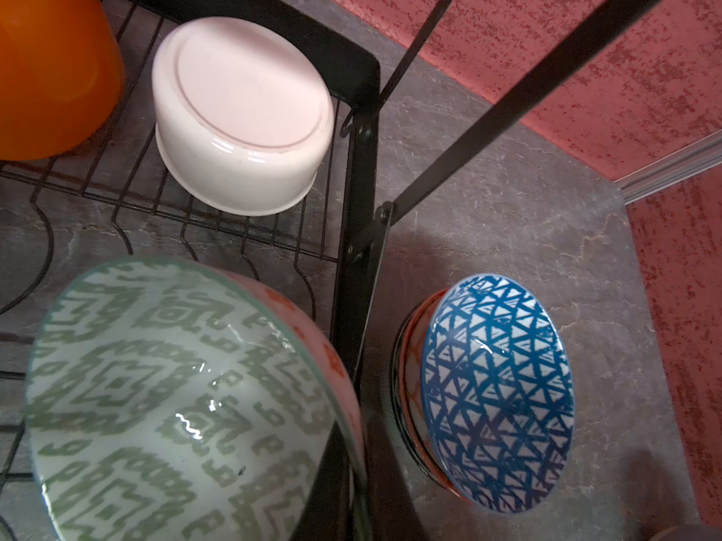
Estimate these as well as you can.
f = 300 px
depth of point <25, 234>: 0.166 m
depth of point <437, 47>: 0.409 m
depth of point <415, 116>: 0.351 m
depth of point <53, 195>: 0.176 m
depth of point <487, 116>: 0.110 m
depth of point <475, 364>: 0.223 m
